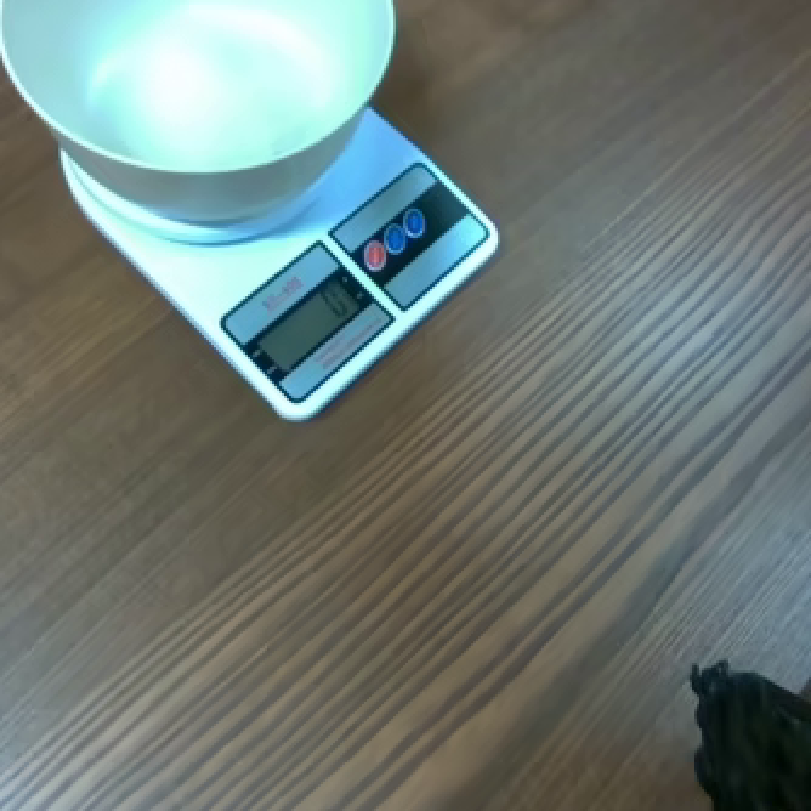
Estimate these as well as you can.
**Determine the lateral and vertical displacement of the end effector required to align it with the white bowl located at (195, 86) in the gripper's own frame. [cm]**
7.6 to the left, then 5.1 up

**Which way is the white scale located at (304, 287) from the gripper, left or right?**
left

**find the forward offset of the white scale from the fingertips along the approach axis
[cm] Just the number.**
30.3

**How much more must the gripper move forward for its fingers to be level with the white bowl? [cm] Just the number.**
35.8

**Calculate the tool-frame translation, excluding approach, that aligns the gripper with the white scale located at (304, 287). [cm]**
2.0 to the left, then 3.7 down

